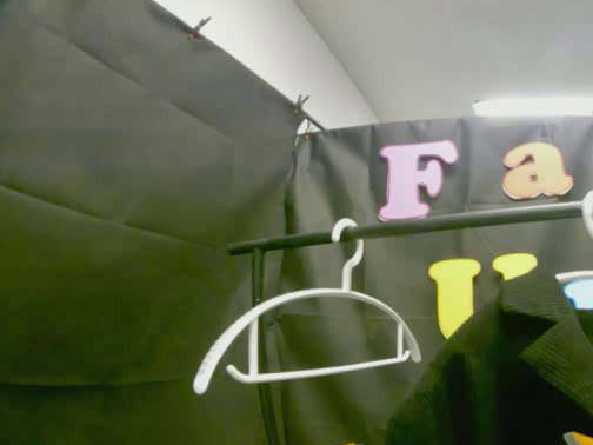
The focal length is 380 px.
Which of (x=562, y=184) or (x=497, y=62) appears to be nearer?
(x=562, y=184)

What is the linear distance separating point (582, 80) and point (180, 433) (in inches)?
131.07

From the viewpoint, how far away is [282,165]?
4.781ft

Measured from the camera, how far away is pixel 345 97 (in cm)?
264.4

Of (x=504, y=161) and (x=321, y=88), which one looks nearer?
(x=504, y=161)

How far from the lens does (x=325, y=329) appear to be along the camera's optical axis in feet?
3.732

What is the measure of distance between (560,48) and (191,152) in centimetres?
251.5

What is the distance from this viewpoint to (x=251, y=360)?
1.085ft

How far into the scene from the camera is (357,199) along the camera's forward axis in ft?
4.385

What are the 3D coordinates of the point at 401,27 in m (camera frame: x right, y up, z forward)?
(0.567, 1.548, 2.247)

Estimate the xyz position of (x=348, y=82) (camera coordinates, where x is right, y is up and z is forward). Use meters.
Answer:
(0.313, 1.207, 2.720)

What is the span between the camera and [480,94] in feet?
8.904

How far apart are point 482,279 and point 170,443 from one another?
1.034 m

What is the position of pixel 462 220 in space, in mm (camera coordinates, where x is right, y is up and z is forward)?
(184, 4, 389)

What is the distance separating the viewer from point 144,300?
87.3 centimetres

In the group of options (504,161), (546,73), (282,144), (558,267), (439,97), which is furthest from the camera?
(439,97)

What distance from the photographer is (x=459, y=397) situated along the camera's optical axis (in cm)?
21.7

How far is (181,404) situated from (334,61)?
2538mm

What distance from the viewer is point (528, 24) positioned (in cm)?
185.4

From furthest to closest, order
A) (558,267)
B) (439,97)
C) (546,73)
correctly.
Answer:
(439,97), (546,73), (558,267)

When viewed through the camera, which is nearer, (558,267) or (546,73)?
(558,267)

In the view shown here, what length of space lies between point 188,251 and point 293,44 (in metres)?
1.681

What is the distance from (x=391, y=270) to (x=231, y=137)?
74.0 centimetres
